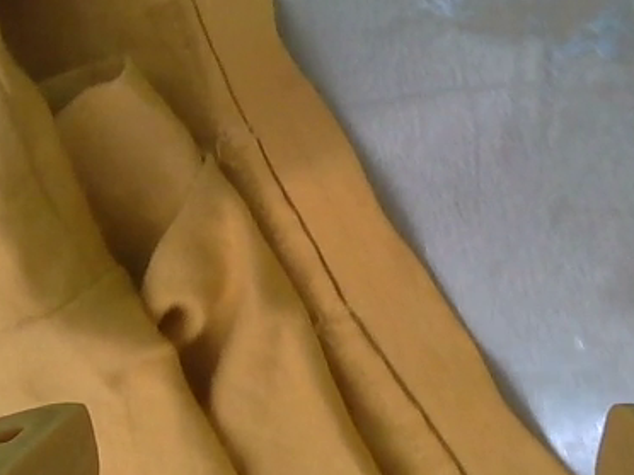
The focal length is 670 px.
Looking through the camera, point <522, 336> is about 4.7 inches away.
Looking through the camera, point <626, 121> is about 4.0 inches away.
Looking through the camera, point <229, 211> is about 5.1 inches away.
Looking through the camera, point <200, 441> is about 5.5 inches away.
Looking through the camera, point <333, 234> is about 4.9 inches away.
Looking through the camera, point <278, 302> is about 5.2 inches away.
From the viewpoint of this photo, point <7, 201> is 4.4 inches away.
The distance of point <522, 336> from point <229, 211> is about 2.3 inches.
